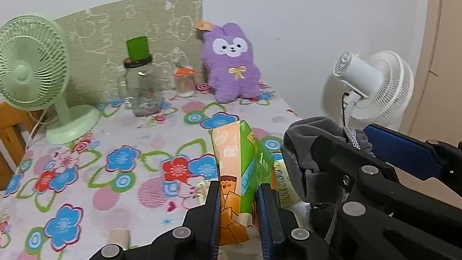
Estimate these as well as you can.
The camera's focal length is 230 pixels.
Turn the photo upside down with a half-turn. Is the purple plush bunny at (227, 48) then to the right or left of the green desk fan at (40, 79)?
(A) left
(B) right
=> (A) left
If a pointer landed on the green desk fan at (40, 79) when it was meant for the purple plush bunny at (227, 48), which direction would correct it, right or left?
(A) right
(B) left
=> (A) right
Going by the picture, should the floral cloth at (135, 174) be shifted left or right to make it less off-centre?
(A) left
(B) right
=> (B) right
